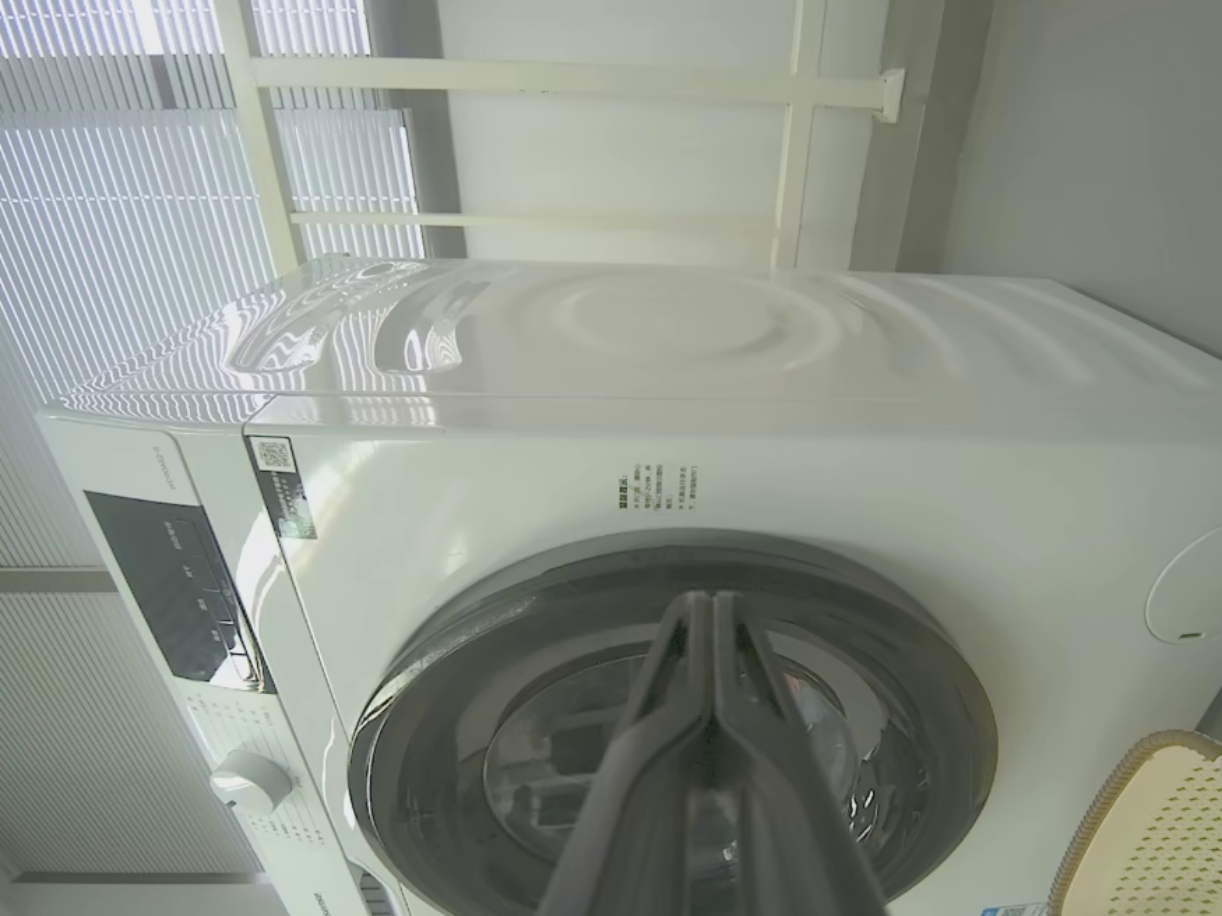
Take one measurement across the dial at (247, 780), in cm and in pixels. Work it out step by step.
Physical size ≈ 5.2 cm
Edge pixels: (223, 759), (276, 806)
Size in the image = √((276 − 223)² + (806 − 759)²) = 71 px
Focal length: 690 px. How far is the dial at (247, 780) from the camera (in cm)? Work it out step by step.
Depth = focal length × physical size ÷ size in the image = 690 × 5.2 ÷ 71 = 50.5 cm
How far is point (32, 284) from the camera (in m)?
1.055
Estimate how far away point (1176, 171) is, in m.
0.581
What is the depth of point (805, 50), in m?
0.960
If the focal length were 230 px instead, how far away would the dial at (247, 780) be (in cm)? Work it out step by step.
Depth = focal length × physical size ÷ size in the image = 230 × 5.2 ÷ 71 = 16.8 cm
